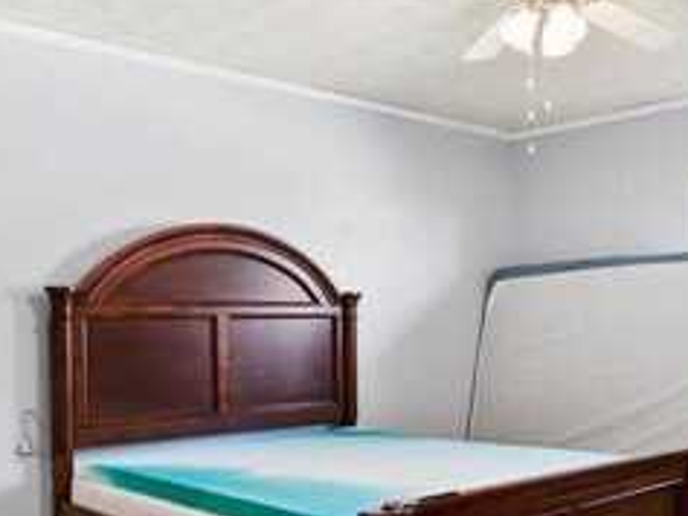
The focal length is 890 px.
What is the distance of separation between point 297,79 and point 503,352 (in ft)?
6.74

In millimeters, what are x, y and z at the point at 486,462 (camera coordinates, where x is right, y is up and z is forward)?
(567, -809, 3419)

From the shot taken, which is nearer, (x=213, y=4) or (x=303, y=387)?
(x=213, y=4)

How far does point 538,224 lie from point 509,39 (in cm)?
286

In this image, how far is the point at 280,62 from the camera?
4600 mm

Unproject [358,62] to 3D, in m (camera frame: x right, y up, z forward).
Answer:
(0.10, 0.96, 4.53)

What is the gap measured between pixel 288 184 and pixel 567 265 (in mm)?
1740

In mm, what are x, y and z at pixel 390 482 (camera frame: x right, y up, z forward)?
(171, -788, 3073)

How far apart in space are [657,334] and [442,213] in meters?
1.65

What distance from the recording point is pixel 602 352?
16.1 ft

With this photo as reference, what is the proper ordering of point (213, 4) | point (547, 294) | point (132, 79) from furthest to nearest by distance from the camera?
point (547, 294) > point (132, 79) > point (213, 4)

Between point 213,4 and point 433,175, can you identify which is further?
point 433,175

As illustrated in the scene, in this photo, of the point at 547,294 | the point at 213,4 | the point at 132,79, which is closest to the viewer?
the point at 213,4

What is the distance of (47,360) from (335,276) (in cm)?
163

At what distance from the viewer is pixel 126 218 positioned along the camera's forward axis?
4423 millimetres

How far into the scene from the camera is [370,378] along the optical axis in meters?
5.24

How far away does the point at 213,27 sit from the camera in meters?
4.11

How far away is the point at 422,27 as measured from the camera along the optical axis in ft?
12.9

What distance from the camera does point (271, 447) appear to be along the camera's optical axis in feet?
13.5

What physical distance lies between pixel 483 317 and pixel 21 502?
2.96 meters

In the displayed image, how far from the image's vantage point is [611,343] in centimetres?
486

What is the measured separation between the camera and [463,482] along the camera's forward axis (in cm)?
295

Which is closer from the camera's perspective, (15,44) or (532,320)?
(15,44)
